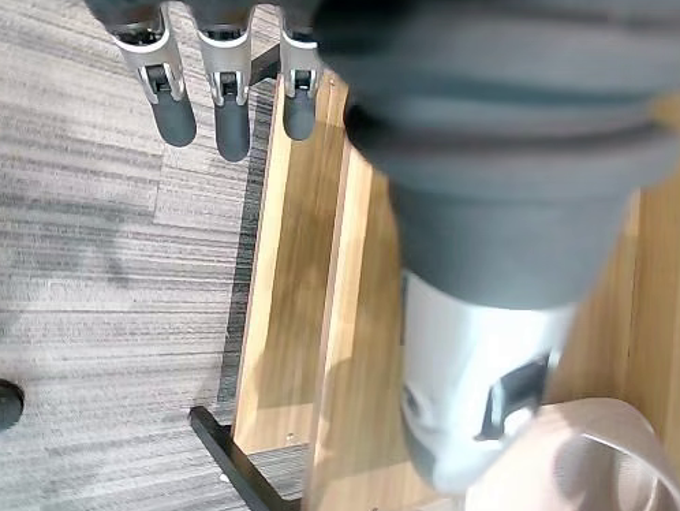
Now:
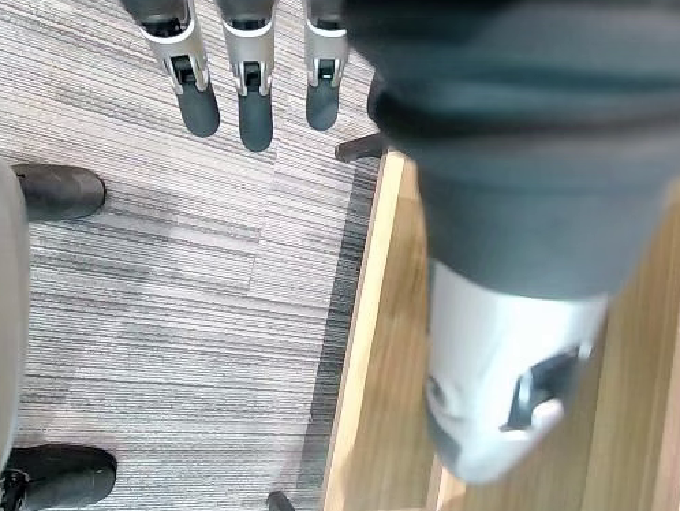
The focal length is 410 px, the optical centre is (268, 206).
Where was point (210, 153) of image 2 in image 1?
[99, 76]
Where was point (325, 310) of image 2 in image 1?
[236, 234]
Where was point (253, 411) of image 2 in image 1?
[168, 333]
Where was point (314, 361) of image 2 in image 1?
[228, 282]
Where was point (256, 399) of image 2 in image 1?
[170, 321]
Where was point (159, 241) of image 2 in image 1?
[48, 167]
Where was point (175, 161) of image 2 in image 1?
[59, 84]
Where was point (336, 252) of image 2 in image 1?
[244, 178]
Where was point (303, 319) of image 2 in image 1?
[215, 243]
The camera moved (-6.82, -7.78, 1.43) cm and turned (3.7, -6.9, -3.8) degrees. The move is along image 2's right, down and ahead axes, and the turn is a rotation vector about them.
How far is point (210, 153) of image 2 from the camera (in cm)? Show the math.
Match in image 1: (99, 76)
Lens distortion: small
Corrected for the turn = (99, 76) rotated by (-3.7, 6.9, 3.8) degrees = (164, 100)
Disparity in y = 100 - 153 = -53 px
Pixels from centre = 100 - 206 = -106 px
Depth = (focal length × move down - pixels from centre × move ahead) / disparity = (410 × (-7.78) - (-106) × 1.43) / (-53) = (-3189.8 - (-151.58)) / (-53) = -3038.22 / (-53) = 57.3 cm
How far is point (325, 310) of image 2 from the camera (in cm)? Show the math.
Match in image 1: (236, 234)
Lens distortion: small
Corrected for the turn = (236, 234) rotated by (-3.7, 6.9, 3.8) degrees = (283, 260)
Disparity in y = 260 - 310 = -50 px
Pixels from centre = 260 - 206 = 54 px
Depth = (focal length × move down - pixels from centre × move ahead) / disparity = (410 × (-7.78) - 54 × 1.43) / (-50) = (-3189.8 - 77.22) / (-50) = -3267.02 / (-50) = 65.3 cm
